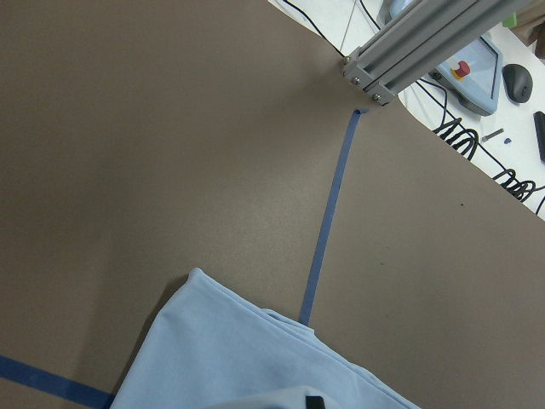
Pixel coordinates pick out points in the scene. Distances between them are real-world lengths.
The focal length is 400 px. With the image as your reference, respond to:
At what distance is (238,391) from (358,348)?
11.9 centimetres

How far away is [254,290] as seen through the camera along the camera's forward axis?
31.4 centimetres

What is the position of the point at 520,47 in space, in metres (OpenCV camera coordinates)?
(0.654, -0.421, 1.039)

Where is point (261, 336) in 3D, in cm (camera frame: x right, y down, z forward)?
(-0.9, 10.0, 30.5)

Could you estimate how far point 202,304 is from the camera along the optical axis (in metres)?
0.288

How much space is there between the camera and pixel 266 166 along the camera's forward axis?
359mm

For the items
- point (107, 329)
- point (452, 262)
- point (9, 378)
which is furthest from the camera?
point (452, 262)

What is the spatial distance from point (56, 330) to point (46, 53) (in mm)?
195

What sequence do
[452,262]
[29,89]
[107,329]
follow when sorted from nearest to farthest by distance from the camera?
[107,329] < [29,89] < [452,262]

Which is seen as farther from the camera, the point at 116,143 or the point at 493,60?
the point at 493,60

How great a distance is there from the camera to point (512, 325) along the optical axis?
47.9 cm

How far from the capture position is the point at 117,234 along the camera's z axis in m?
0.274

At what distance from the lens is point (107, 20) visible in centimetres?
32.1

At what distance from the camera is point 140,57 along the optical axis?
32.6 centimetres

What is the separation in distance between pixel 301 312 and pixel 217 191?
122 millimetres

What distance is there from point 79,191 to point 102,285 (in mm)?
66

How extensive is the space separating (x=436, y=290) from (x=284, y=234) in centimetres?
19.5

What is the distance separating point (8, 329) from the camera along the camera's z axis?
0.226 meters

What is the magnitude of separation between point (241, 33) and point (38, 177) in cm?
23.7

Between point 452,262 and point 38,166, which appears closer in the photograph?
point 38,166

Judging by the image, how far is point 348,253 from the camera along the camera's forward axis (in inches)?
14.87

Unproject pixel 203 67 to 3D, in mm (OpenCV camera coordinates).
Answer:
(-62, -125, 357)

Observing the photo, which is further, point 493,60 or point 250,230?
point 493,60
